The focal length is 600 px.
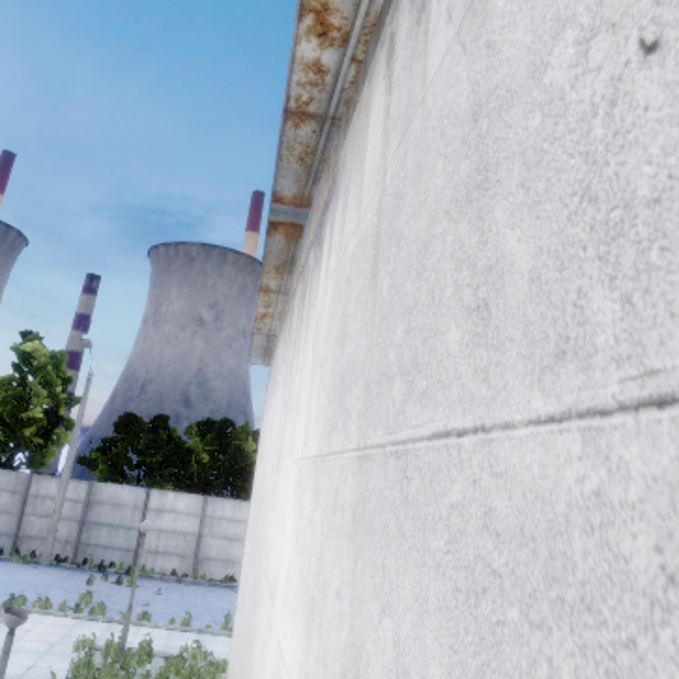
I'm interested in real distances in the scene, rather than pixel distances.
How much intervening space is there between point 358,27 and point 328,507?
131 inches

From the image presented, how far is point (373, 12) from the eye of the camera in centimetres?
402

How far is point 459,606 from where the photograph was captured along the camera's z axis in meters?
1.52

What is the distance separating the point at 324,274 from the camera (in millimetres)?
5403

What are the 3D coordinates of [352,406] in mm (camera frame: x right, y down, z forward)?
(56, 320, 3179)

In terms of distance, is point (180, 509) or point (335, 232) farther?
point (180, 509)

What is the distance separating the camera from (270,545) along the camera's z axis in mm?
7414

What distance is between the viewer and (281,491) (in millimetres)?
6877

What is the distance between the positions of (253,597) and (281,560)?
12.6 feet

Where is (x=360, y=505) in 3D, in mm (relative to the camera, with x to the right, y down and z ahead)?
(76, 683, 2717)

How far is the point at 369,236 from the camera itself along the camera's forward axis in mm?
3297

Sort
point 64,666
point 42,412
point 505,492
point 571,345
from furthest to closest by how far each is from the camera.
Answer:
point 42,412 → point 64,666 → point 505,492 → point 571,345

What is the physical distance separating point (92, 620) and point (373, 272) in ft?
71.5

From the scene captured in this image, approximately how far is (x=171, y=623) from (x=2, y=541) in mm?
13183

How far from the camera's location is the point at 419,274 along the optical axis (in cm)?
216

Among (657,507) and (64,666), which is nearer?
(657,507)

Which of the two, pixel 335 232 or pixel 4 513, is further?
pixel 4 513

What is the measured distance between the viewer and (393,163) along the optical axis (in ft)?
9.39

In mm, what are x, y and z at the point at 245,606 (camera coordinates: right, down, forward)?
(-1636, 4411, 10915)

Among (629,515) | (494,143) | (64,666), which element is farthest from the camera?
(64,666)

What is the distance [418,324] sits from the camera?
6.93 feet

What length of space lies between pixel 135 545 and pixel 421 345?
3188 centimetres

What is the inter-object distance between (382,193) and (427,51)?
2.63ft
